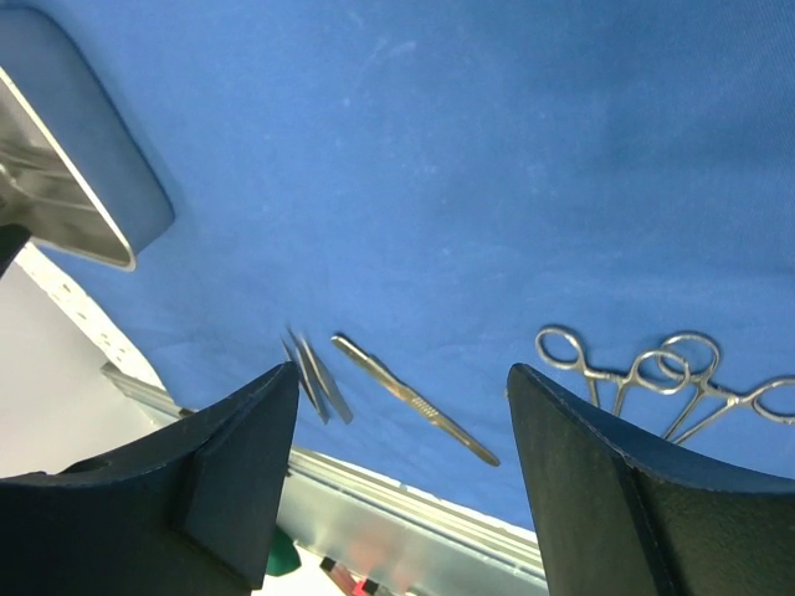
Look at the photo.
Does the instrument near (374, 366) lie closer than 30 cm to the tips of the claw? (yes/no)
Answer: yes
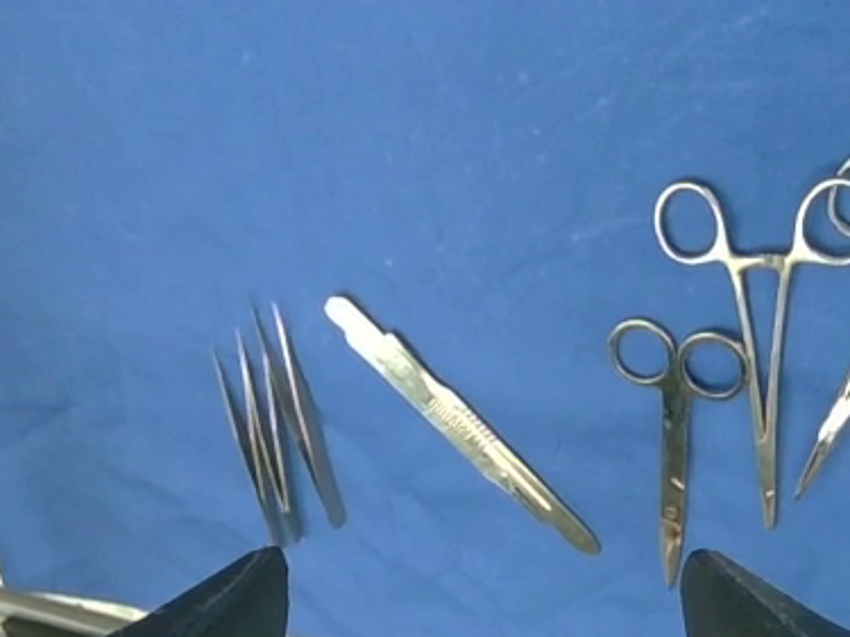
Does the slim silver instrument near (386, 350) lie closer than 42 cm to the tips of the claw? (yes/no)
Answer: yes
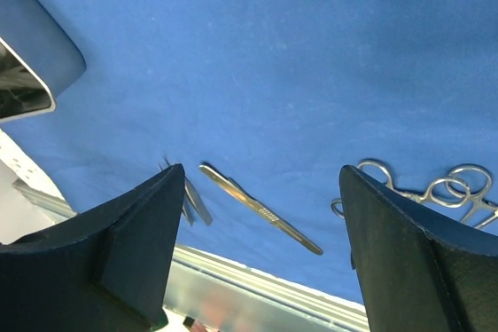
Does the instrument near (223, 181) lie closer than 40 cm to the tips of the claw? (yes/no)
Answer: yes
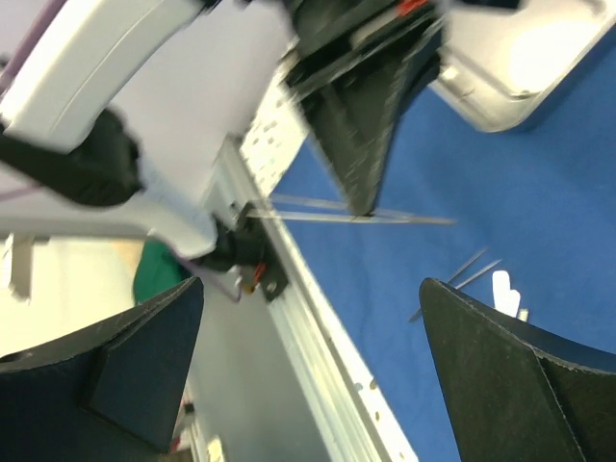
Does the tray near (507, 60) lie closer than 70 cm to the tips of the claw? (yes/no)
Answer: yes
